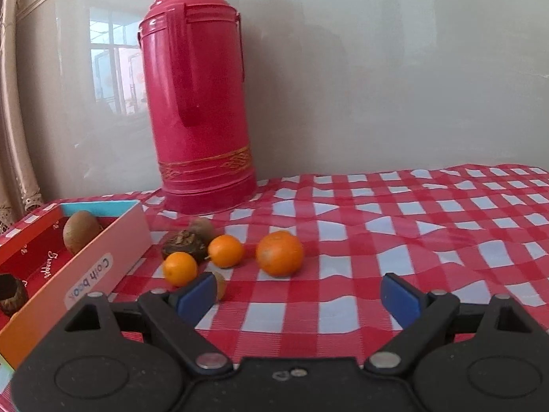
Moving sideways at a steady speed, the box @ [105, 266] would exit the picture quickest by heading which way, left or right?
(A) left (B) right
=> A
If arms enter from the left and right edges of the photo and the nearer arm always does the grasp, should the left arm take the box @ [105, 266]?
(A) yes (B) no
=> A
